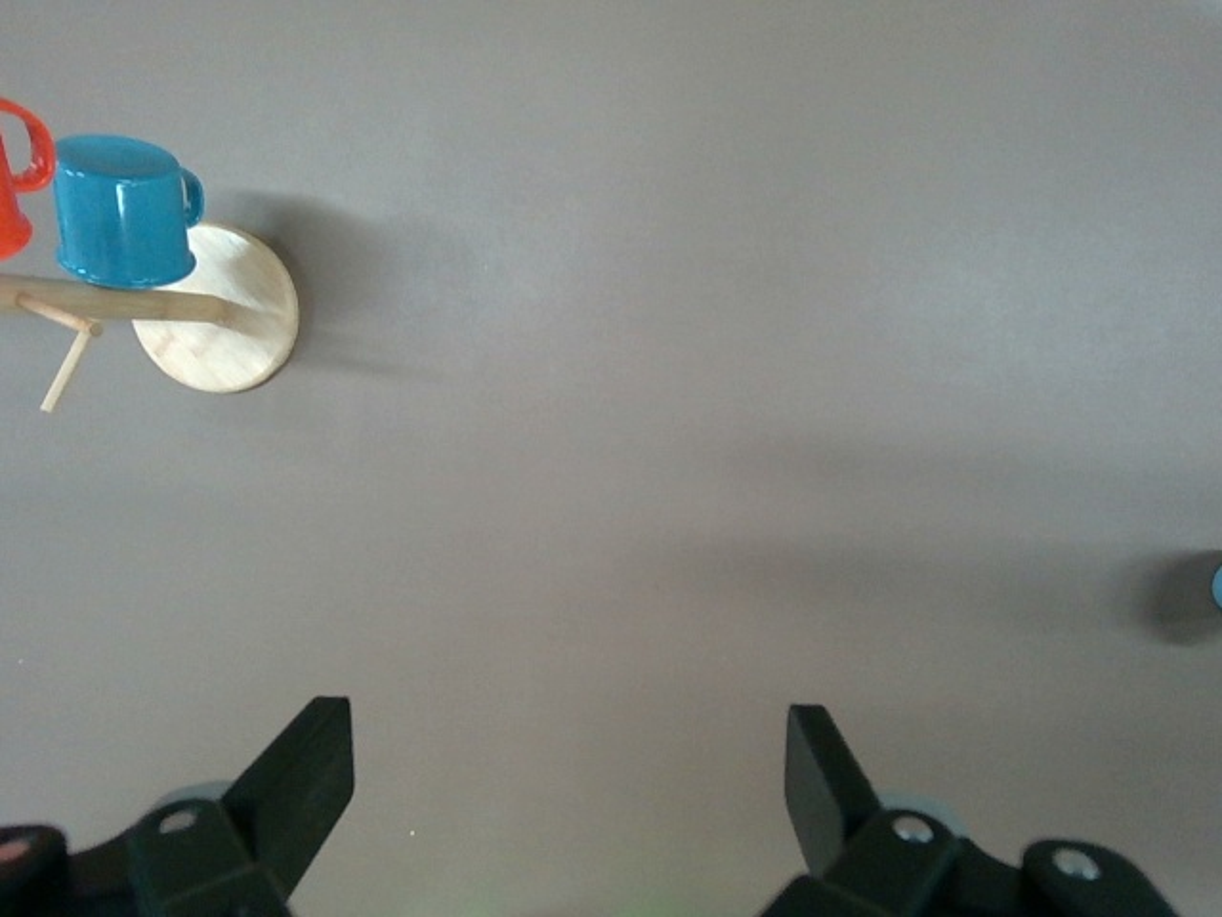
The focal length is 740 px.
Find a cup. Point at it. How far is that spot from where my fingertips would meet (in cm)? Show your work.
Where the fingertips would meet: at (570, 746), depth: about 16.4 cm
Cup: at (128, 205), depth: about 43.1 cm
Ahead = object depth - fingertip depth = 43.1 - 16.4 = 26.7 cm
Right of the fingertips: about -27.7 cm
Down from the fingertips: about -21.6 cm
Distance = sqrt(ahead^2 + right^2 + down^2) = sqrt(26.7^2 + (-27.7)^2 + (-21.6)^2) = 44.1 cm
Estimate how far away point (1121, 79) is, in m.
0.553
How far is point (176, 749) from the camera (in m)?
0.658
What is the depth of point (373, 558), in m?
0.625
